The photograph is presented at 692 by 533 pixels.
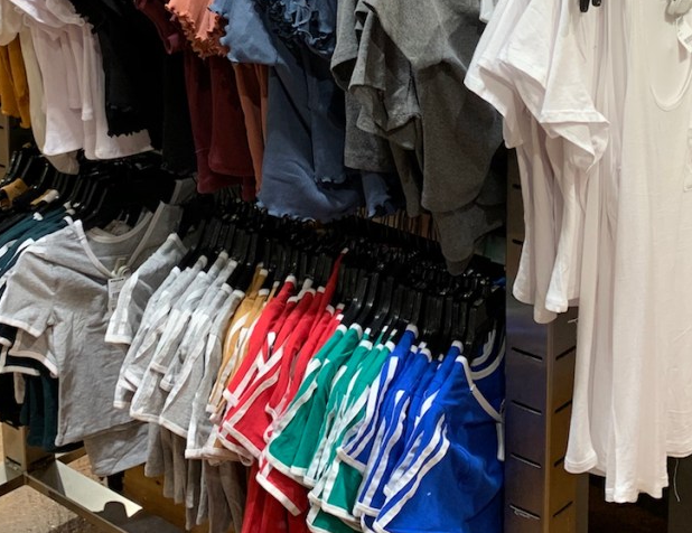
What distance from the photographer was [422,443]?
178 centimetres

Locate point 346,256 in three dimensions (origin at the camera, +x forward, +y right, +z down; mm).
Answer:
(2028, 1, -15)

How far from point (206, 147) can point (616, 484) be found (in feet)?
2.54

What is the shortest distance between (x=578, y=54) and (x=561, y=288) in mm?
291

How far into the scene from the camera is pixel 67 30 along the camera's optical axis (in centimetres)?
206

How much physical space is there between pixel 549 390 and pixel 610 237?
0.83 feet

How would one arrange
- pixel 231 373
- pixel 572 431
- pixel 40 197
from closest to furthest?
pixel 572 431, pixel 231 373, pixel 40 197

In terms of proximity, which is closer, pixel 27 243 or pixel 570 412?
pixel 570 412

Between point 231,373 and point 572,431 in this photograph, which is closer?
point 572,431

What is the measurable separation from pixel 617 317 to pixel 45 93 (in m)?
1.06

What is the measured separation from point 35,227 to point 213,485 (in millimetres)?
567

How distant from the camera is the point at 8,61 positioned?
2.26 meters

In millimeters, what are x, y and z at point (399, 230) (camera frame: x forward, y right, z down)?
(2075, 85, -58)

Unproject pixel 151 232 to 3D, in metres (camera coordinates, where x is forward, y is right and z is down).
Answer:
(2.30, -0.34, -0.06)

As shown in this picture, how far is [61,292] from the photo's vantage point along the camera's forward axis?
224cm

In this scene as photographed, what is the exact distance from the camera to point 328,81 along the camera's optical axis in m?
1.72

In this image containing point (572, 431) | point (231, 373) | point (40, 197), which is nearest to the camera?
point (572, 431)

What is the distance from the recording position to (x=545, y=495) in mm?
1804

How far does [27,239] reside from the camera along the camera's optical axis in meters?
2.28

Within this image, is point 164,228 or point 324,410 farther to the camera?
point 164,228

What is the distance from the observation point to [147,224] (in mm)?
2317

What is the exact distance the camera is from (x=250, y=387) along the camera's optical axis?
1.96m

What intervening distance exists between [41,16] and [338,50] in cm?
64
